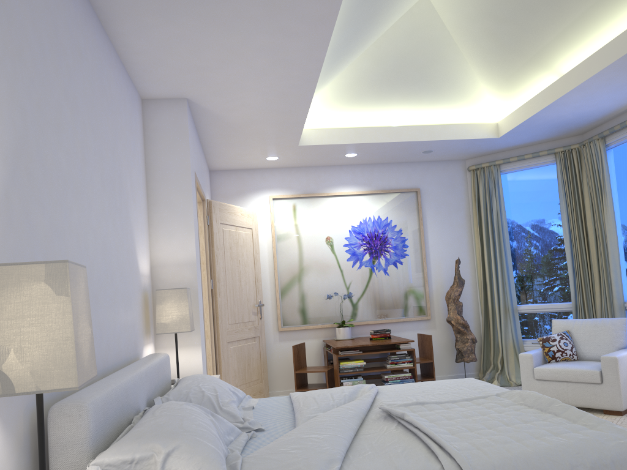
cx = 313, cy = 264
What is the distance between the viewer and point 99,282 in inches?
93.0

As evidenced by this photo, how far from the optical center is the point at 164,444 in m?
1.56

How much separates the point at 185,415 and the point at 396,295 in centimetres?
440

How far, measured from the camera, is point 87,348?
1252 millimetres

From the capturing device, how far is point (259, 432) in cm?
233

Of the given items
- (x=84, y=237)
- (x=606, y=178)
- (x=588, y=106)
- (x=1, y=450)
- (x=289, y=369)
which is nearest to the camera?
(x=1, y=450)

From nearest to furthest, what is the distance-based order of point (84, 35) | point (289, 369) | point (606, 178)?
point (84, 35) < point (606, 178) < point (289, 369)

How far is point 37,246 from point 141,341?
5.17ft

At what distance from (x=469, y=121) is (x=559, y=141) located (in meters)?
0.98

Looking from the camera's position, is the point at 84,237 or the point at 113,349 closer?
the point at 84,237

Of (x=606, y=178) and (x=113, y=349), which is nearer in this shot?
(x=113, y=349)

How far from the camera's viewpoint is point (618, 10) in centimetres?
357

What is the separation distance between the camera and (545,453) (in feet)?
5.67

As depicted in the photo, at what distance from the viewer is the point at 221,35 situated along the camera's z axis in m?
2.91

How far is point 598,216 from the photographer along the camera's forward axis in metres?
5.22

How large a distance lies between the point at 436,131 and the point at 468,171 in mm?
1038

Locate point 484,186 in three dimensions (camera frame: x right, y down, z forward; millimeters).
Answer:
(1889, -852, 5983)

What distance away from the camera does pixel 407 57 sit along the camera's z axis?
187 inches

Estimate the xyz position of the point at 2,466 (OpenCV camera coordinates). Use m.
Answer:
(-0.78, 0.51, 1.37)

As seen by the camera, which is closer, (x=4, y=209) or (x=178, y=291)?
(x=4, y=209)

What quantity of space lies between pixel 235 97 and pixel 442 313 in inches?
135

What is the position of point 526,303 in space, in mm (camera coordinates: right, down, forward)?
(2292, 428, 5841)

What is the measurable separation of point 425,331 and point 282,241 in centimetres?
186
